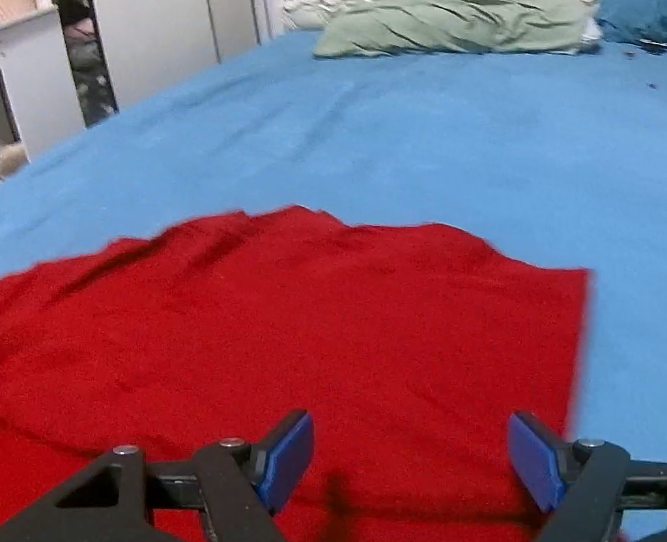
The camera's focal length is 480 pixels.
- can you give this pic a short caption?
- gripper over a red cloth on a blue bed
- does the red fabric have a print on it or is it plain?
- it looks plain red, with just some creases and wrinkles.
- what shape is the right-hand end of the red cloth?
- it's squared off, with a fairly straight side and a clear corner at the top.
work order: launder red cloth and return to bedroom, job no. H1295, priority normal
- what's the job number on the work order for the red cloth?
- job no. H1295
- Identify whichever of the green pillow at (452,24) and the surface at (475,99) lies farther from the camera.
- the green pillow at (452,24)
